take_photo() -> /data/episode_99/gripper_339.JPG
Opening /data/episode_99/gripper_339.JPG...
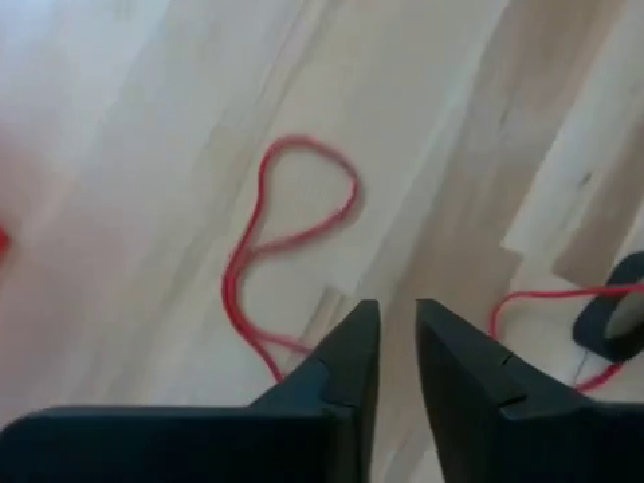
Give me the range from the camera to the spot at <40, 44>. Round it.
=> ~8 inches
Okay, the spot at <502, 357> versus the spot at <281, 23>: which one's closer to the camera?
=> the spot at <502, 357>
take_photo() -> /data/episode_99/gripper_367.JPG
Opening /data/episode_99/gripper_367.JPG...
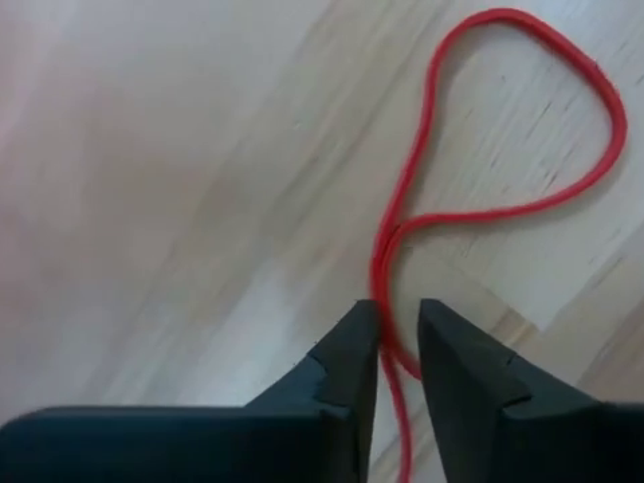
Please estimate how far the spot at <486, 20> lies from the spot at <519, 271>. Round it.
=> ~2 inches
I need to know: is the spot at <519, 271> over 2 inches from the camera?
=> yes
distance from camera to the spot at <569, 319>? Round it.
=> ~4 inches
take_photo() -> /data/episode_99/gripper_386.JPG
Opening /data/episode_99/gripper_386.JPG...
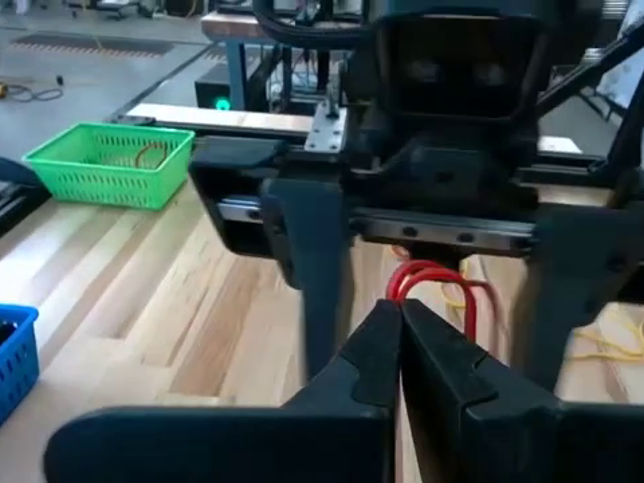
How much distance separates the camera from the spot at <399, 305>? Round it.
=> ~4 inches
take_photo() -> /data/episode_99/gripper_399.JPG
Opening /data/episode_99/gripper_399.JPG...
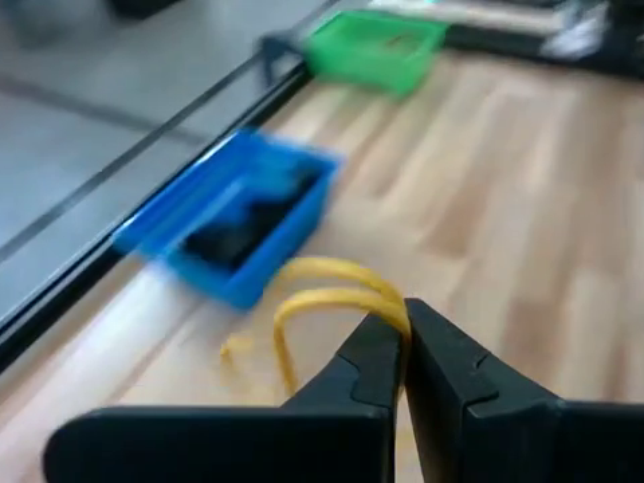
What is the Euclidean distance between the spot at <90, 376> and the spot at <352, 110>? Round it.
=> ~15 inches
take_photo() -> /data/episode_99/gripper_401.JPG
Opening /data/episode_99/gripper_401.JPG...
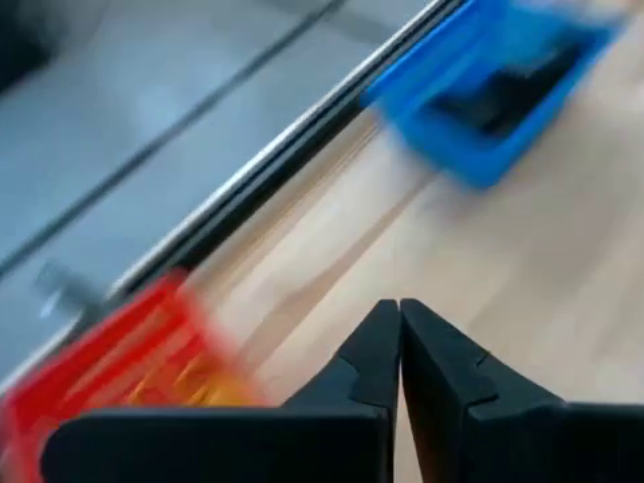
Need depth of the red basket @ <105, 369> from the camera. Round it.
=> ~11 inches
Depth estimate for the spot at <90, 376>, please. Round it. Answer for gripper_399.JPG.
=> ~13 inches
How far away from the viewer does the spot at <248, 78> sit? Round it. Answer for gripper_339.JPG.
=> ~8 inches
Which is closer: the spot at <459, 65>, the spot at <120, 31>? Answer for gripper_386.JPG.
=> the spot at <459, 65>
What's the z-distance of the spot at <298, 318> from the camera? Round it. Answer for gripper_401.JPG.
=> ~11 inches
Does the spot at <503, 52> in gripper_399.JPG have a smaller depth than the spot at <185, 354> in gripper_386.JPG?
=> no
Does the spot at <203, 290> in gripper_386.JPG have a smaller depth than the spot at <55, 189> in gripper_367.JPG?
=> no
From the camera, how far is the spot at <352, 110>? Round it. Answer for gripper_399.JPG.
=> ~21 inches
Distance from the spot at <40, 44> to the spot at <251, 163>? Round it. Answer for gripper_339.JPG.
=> ~4 inches
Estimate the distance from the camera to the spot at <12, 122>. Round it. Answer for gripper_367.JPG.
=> ~4 inches
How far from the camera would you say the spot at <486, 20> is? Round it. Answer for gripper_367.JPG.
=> ~4 inches
